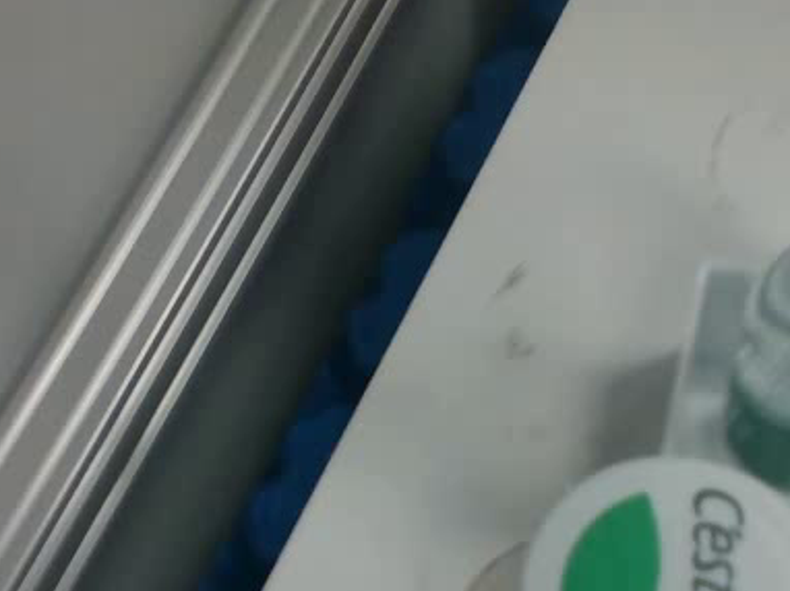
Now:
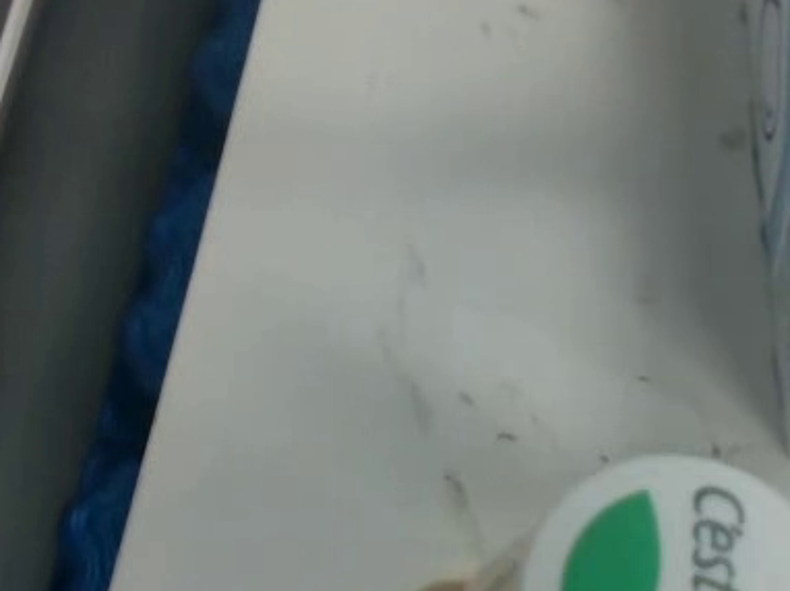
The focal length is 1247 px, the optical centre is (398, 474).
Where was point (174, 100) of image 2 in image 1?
[336, 322]
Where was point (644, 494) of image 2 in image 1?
moved
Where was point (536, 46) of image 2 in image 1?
[542, 449]
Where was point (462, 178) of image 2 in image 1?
[472, 524]
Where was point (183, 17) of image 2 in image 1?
[357, 265]
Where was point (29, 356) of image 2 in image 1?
[184, 504]
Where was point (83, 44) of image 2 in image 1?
[276, 291]
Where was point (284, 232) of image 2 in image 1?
[354, 528]
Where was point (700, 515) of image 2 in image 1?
moved
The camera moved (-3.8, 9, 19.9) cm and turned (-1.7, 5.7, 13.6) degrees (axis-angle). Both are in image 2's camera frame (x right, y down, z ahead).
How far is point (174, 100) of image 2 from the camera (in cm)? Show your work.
Same point in image 1: (336, 322)
Lens distortion: small
Corrected for the turn = (336, 322) rotated by (1.7, -5.7, -13.6) degrees = (172, 317)
Parallax in y = 317 - 100 = 217 px
Pixels from centre = 317 - 474 = -157 px
Depth = (focal length * move down - pixels from centre * move ahead) / parallax = (1247 * 9 - (-157) * 19.9) / 217 = (11223 - (-3124.3)) / 217 = 14347.3 / 217 = 66.1 cm
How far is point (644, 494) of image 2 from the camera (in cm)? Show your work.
Same point in image 1: it moved, so can't triangulate
Depth ~ 14.5 cm
